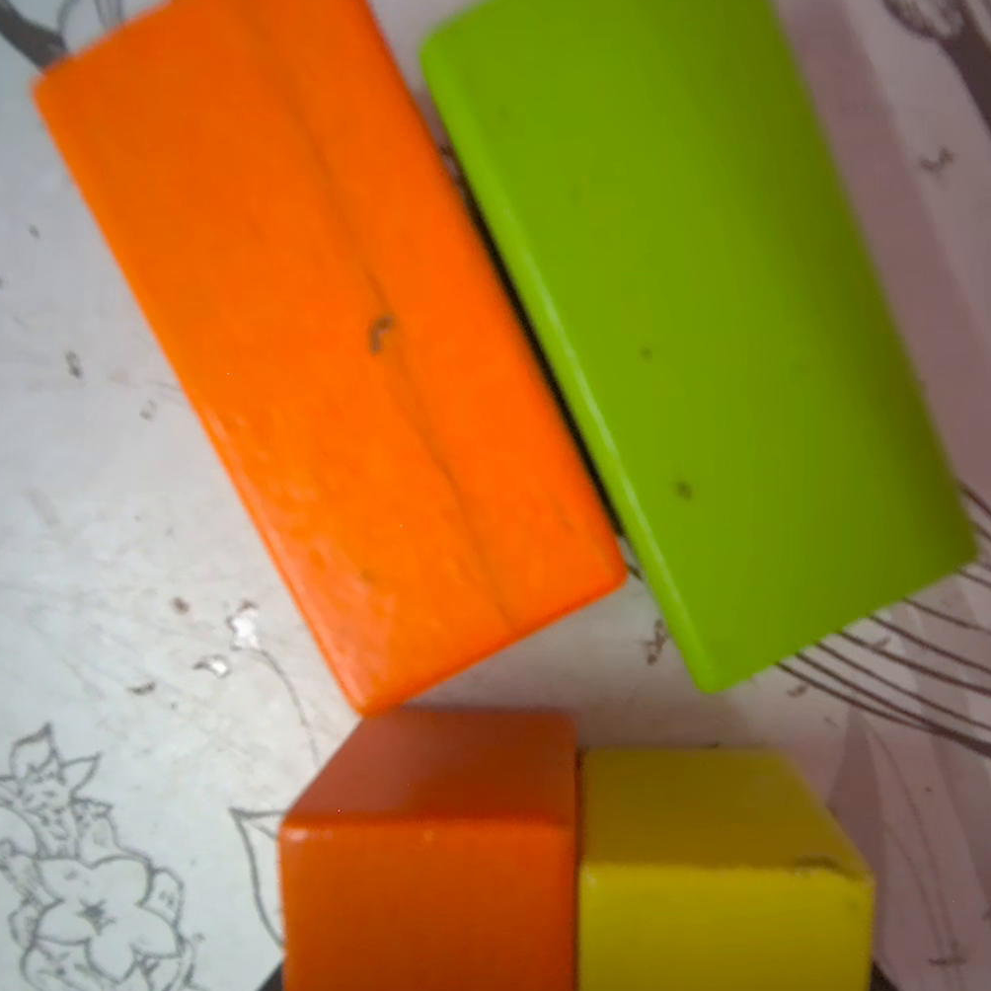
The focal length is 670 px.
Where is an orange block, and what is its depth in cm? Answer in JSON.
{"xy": [237, 127], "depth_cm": 5.7}
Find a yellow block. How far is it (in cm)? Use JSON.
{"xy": [724, 892], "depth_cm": 6.5}
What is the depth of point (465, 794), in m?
0.069
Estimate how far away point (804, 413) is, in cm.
6.1
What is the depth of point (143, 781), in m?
0.096
